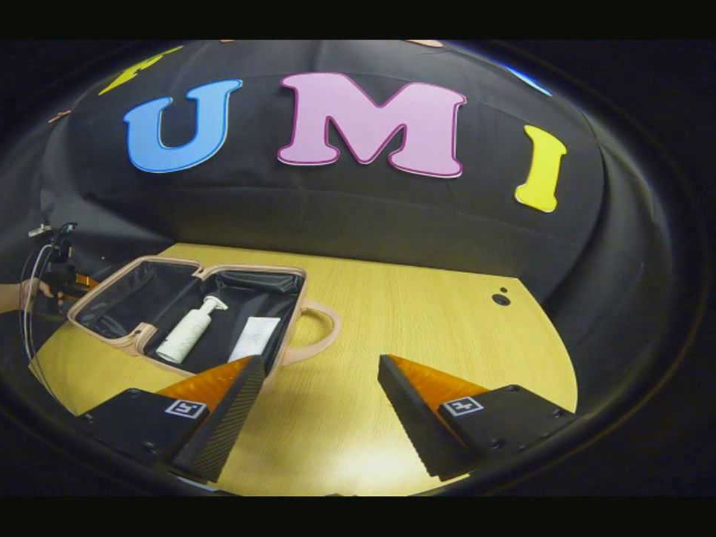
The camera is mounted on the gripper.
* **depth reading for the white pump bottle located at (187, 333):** 27.1 cm
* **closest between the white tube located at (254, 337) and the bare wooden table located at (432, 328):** The white tube
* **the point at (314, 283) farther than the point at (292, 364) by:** 20.8 cm
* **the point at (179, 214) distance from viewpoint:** 46.7 cm
